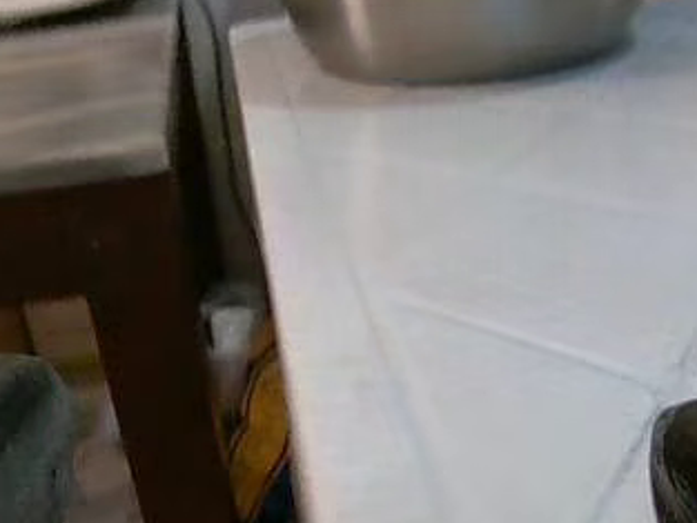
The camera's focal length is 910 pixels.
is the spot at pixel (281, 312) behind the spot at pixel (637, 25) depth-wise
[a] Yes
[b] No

[b]

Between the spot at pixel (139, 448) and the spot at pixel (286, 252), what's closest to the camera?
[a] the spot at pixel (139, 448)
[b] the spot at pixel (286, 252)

[b]

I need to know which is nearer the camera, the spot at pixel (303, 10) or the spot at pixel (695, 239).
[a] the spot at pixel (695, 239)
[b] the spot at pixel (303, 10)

[a]

